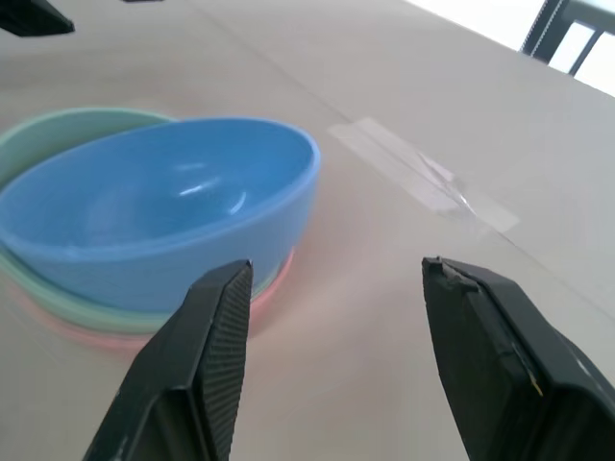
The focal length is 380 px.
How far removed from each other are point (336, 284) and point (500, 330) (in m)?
0.185

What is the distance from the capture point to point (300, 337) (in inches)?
8.67

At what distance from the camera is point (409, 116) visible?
414mm

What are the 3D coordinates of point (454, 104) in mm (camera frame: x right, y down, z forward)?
(181, -151, 452)

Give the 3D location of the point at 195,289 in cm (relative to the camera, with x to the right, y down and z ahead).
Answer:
(-2.2, 1.2, 7.7)

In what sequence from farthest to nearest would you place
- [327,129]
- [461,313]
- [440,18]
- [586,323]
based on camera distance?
[440,18] > [327,129] > [586,323] > [461,313]

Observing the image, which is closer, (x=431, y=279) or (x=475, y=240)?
(x=431, y=279)

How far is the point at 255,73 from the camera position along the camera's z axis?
0.432 metres

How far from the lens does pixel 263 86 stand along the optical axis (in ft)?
1.360

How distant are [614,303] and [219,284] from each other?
0.320 meters

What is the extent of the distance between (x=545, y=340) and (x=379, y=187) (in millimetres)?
273

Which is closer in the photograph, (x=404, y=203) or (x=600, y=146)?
(x=404, y=203)

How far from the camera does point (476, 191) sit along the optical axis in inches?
13.48

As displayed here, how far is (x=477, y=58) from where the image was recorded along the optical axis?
56.8cm

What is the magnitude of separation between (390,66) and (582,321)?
375 mm

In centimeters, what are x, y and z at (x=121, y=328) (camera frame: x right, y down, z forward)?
(-7.9, 4.3, 16.4)

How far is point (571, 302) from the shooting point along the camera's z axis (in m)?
0.273

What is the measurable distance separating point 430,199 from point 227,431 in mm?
292

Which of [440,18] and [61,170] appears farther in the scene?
[440,18]

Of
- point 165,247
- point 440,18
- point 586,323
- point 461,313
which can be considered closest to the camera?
point 461,313

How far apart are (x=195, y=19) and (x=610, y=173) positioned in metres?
0.536

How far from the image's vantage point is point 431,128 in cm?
40.5

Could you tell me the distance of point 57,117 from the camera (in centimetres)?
23.5
